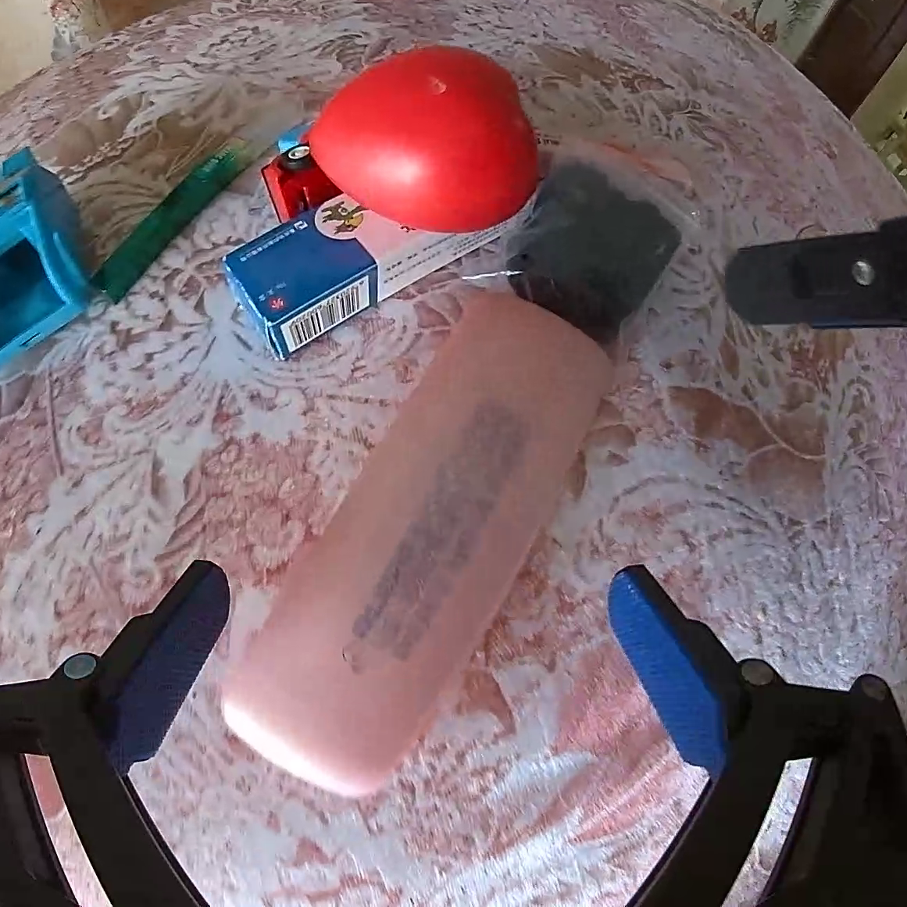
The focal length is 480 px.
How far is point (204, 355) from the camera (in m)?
0.150
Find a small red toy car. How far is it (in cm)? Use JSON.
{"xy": [294, 183], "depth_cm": 14.1}
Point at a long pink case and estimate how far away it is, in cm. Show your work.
Position in the image: (418, 548)
Opposite edges: (346, 496), (506, 595)
Span in pixels = sqrt((506 - 346)^2 + (595 - 496)^2) = 188 px
Real span: about 4.5 cm
Depth = focal length * real span / span in pixels = 480 * 4.5 / 188 = 11.5 cm
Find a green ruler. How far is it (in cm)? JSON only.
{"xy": [172, 220], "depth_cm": 15.8}
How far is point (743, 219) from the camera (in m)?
0.190
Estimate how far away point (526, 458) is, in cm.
11.6
